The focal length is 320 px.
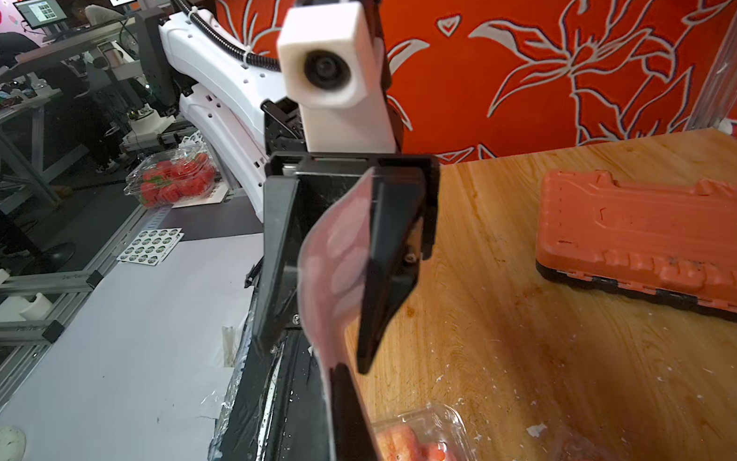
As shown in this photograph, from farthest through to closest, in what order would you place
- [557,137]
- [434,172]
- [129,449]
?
[557,137], [129,449], [434,172]

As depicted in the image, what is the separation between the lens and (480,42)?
1.975ft

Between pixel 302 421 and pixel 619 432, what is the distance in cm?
34.1

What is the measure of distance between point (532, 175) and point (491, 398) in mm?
438

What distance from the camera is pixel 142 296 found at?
58.5cm

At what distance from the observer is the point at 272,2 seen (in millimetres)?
565

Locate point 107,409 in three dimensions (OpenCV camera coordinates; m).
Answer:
(-0.375, 0.240, 0.428)

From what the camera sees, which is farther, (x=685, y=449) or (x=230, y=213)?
(x=230, y=213)

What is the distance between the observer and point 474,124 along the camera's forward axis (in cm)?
70.5

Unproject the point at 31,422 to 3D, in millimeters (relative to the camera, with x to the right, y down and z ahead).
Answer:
(-492, 262, 422)

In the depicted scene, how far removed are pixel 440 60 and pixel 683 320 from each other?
0.51m

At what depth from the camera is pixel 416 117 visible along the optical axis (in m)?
0.70

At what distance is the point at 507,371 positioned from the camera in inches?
16.80

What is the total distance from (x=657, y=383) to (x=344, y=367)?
0.46 m

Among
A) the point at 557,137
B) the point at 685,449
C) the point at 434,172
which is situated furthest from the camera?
the point at 557,137

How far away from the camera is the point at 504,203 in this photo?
2.107ft

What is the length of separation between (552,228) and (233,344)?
0.51 metres

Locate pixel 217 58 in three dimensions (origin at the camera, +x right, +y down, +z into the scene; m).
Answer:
(-0.184, -0.193, 0.346)

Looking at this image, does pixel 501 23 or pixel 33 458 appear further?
pixel 501 23

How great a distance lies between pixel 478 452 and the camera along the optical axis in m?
0.37

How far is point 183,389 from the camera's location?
0.44 metres

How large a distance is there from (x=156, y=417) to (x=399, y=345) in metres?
0.35
